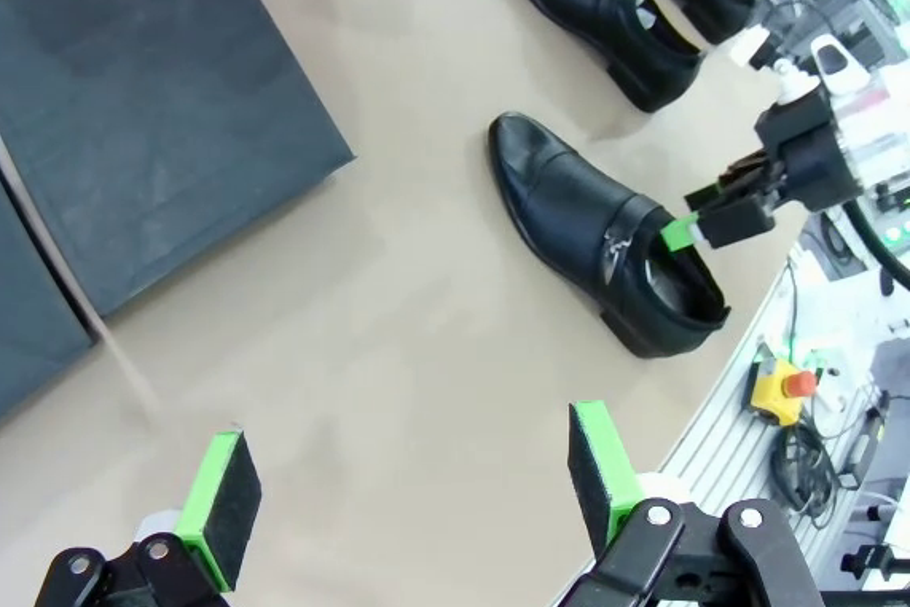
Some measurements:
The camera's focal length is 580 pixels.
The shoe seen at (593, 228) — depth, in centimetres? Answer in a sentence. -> Along the camera's viewing axis, the shoe seen at (593, 228) is 47.2 centimetres out.
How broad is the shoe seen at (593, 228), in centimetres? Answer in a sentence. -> From the image, the width of the shoe seen at (593, 228) is estimated at 9.9 centimetres.
